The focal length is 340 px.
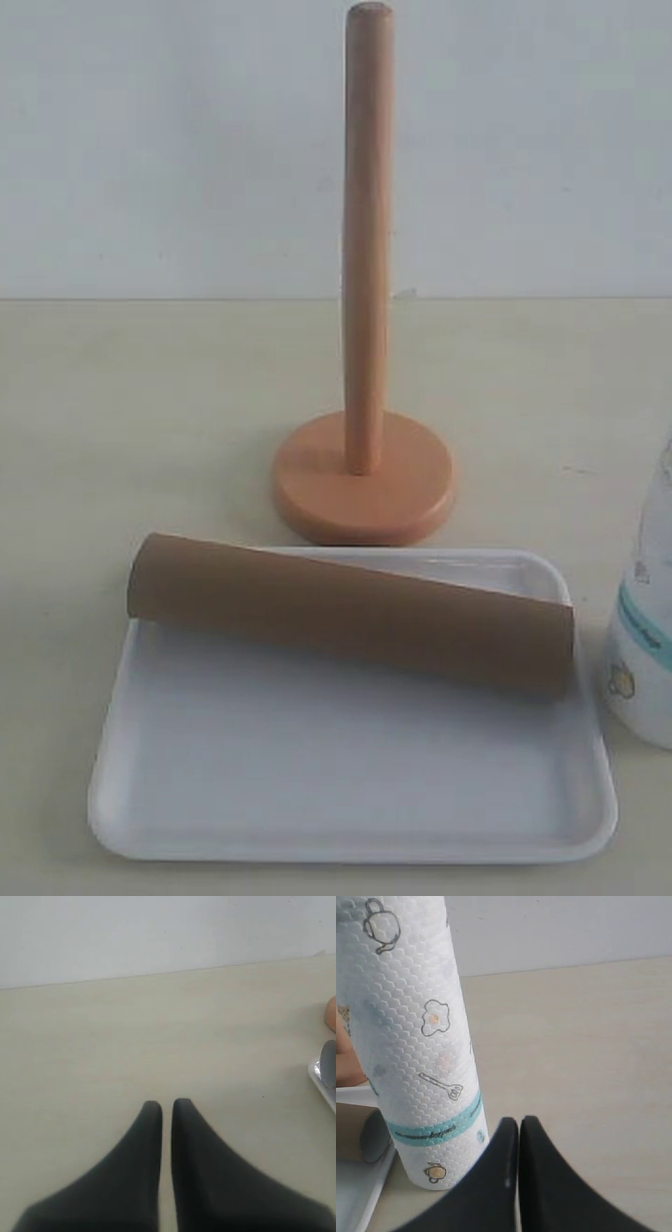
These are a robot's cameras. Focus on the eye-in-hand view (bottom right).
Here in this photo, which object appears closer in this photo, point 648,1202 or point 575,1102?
point 648,1202

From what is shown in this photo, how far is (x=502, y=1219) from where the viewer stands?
0.207 ft

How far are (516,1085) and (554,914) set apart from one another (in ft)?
1.12

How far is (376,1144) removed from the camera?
13.32 inches

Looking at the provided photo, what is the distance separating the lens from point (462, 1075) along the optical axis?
0.841 feet

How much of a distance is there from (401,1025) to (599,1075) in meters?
0.25

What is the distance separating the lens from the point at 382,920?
0.18 metres

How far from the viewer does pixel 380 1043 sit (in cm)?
21.9

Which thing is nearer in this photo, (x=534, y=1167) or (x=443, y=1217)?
(x=443, y=1217)

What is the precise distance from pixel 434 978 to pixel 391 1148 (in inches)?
8.13

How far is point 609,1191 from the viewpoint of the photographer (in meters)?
0.28

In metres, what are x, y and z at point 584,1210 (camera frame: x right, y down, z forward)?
(0.015, 0.028, 0.066)

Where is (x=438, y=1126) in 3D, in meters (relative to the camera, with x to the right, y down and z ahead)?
(-0.049, 0.046, 0.264)

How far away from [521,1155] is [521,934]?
571 mm

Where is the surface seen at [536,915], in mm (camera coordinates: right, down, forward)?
(55, -255, 582)

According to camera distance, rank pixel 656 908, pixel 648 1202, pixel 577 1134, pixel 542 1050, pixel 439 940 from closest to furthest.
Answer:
pixel 439 940 < pixel 648 1202 < pixel 577 1134 < pixel 542 1050 < pixel 656 908

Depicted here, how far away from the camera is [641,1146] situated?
305mm

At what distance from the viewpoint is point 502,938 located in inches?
24.18

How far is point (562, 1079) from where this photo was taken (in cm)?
39.1

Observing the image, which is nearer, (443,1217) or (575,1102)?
(443,1217)

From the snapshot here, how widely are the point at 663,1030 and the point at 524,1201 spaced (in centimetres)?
40.1

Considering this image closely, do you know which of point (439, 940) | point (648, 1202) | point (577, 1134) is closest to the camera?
point (439, 940)

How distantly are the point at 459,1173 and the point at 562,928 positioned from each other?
0.46 m

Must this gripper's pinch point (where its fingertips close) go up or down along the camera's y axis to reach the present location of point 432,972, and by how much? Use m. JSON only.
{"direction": "up", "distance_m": 0.081}

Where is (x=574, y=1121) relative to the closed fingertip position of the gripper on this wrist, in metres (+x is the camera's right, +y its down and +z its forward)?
(0.064, 0.030, 0.219)

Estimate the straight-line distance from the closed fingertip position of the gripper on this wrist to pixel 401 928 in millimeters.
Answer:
129

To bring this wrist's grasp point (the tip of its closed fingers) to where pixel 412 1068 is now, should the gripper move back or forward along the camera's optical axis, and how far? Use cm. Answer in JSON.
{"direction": "forward", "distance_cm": 10.9}
